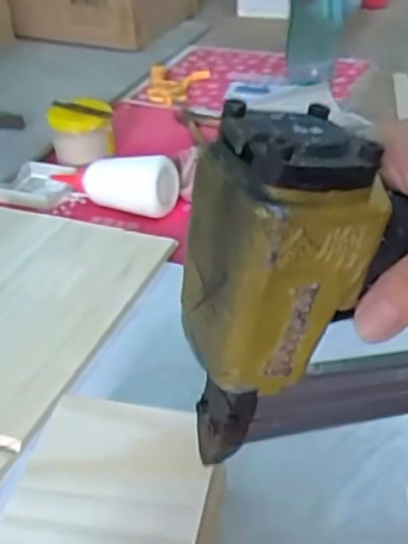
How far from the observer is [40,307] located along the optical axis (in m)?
0.550

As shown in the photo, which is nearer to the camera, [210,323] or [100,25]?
[210,323]

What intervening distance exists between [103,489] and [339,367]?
13.8cm

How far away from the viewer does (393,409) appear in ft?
1.129

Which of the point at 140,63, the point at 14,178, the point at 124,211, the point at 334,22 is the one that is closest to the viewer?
the point at 124,211

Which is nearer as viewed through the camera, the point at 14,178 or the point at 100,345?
the point at 100,345

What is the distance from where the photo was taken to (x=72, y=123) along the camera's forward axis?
0.807m

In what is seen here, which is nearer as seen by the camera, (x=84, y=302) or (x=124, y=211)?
(x=84, y=302)

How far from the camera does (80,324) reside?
0.540m

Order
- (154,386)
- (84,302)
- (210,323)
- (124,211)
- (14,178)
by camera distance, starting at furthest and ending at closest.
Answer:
(14,178)
(124,211)
(84,302)
(154,386)
(210,323)

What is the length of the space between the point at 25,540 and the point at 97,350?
0.702 ft

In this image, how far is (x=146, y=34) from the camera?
129.3cm

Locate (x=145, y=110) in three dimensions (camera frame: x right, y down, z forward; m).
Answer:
(-0.086, -0.235, 0.967)

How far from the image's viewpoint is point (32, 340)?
51.7 cm

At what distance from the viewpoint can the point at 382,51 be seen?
115.6cm

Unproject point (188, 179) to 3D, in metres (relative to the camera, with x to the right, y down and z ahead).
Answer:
(-0.017, -0.104, 0.744)

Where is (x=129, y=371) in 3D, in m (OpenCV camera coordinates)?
(-0.057, 0.076, 0.497)

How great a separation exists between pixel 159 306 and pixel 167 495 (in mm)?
242

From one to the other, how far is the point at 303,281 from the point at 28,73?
42.54 inches

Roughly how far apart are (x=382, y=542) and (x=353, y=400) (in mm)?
109

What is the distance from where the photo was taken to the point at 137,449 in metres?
0.361

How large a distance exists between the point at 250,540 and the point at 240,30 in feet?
3.978

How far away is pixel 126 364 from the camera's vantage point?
19.76 inches
